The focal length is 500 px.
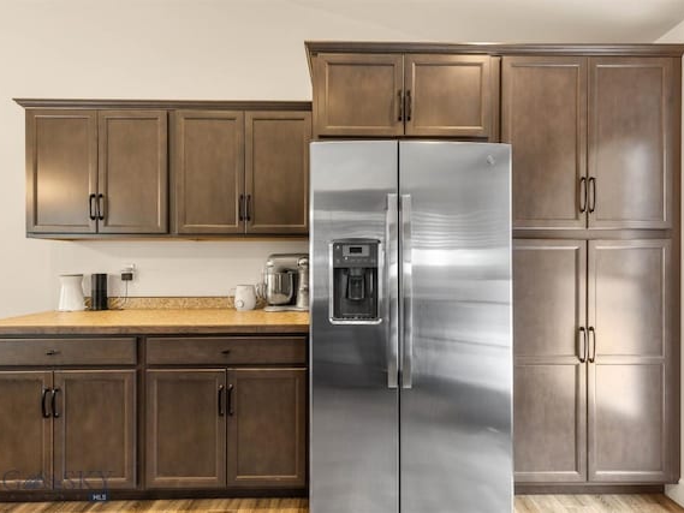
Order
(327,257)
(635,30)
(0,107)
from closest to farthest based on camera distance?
(327,257) < (635,30) < (0,107)

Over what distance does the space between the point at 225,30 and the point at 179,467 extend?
8.85 ft

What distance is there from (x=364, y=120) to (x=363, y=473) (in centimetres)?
170

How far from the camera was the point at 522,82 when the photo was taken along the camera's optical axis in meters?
2.56

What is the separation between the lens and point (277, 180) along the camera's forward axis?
301cm

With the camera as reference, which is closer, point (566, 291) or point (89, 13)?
point (566, 291)

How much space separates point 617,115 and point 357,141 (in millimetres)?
1398

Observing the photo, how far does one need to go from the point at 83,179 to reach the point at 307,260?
1416 mm

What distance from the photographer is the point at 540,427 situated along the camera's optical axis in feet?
8.36

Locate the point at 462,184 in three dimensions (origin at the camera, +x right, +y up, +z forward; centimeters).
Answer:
(56, 34, 229)

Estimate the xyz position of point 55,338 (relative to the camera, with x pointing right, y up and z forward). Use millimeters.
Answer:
(-1437, -411, 2523)

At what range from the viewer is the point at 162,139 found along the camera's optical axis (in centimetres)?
298

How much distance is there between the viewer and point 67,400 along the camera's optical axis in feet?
8.28

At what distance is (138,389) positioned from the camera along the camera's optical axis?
2.54 metres

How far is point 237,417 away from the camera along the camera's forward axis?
99.8 inches

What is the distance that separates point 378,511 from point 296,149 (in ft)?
6.59

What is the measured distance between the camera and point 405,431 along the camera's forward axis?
2283 millimetres

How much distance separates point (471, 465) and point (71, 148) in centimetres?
283

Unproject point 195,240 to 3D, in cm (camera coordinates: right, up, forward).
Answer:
(-96, 10, 326)

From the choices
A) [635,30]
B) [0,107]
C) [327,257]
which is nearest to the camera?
[327,257]

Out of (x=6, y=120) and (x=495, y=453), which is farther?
(x=6, y=120)

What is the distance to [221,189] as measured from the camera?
3.00m
